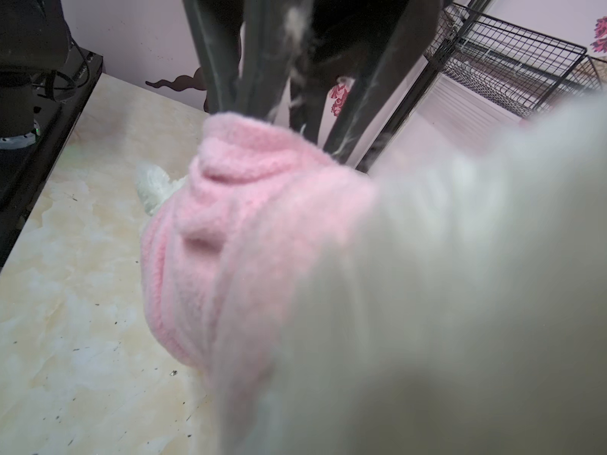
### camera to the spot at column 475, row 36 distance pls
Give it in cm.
roughly 62.3 cm

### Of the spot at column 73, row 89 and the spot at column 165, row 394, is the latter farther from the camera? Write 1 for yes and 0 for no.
0

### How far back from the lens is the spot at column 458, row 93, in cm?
roughly 67.8 cm

